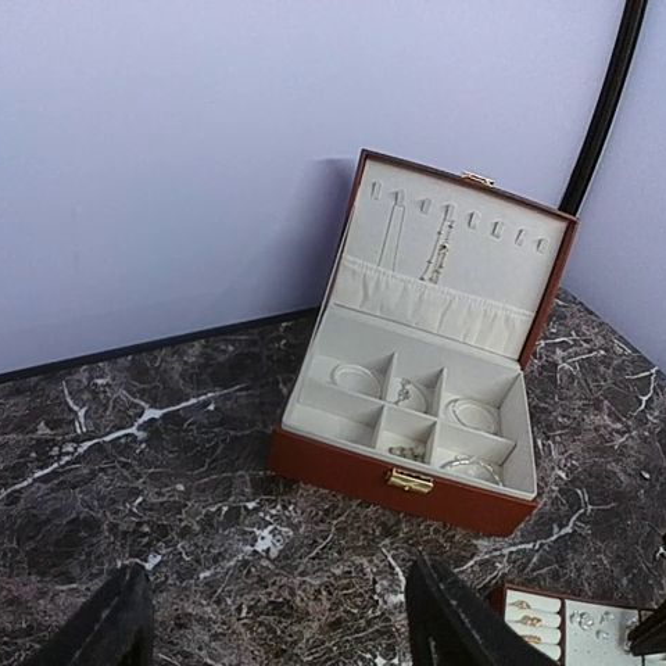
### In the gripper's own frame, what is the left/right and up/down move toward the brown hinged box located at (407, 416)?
12.4cm to the right, 15.7cm down.

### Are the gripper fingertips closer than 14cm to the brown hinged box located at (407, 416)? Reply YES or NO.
NO.

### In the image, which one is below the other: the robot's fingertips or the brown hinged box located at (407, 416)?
The robot's fingertips.

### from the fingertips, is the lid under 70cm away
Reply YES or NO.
YES.

